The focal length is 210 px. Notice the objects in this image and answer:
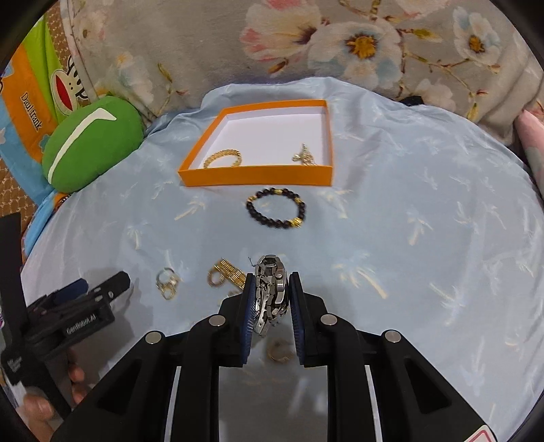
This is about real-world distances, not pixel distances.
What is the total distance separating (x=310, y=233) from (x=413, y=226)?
4.50 inches

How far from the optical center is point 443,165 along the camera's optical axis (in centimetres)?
25.2

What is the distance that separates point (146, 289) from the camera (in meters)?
0.18

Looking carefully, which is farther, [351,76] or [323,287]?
[351,76]

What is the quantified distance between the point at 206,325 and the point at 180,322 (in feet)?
0.35

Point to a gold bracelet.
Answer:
[223, 158]

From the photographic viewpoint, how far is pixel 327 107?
0.32 metres

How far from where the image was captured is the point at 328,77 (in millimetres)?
364

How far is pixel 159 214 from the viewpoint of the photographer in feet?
0.83

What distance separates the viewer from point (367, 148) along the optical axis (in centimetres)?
28.2

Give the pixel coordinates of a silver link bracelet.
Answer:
(270, 292)

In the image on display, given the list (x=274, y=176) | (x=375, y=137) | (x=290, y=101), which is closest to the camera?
(x=274, y=176)

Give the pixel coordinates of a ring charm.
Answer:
(167, 282)

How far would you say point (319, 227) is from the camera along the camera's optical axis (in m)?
0.20

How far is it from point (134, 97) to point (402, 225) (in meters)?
0.70

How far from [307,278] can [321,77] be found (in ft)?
1.41

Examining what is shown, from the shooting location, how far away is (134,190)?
309 mm

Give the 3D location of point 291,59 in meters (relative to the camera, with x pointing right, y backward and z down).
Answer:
(0.040, -0.353, -0.373)

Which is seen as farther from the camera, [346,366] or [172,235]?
[172,235]

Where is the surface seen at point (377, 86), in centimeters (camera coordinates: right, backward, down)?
(24.6, -36.9, -33.5)

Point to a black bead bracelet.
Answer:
[253,211]

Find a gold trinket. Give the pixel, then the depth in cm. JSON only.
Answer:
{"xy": [306, 156], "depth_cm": 26.5}

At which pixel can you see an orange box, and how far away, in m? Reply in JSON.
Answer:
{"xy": [255, 175], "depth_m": 0.249}
